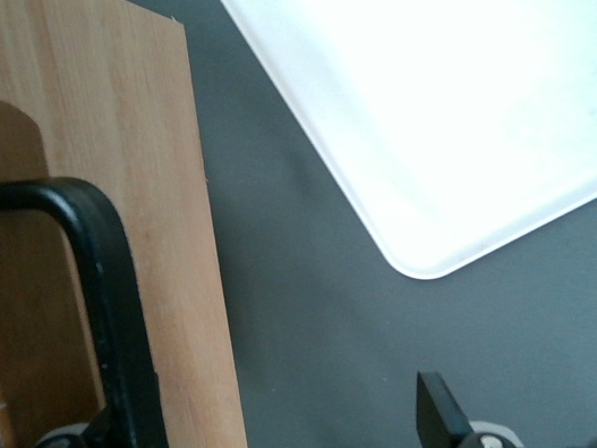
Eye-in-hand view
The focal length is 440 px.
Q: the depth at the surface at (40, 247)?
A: It's roughly 131 mm from the lens.
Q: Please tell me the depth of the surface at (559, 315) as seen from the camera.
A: I'd estimate 327 mm.
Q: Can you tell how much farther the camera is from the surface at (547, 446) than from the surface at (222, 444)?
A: Just about 151 mm.
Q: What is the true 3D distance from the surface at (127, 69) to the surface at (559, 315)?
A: Estimated: 336 mm.
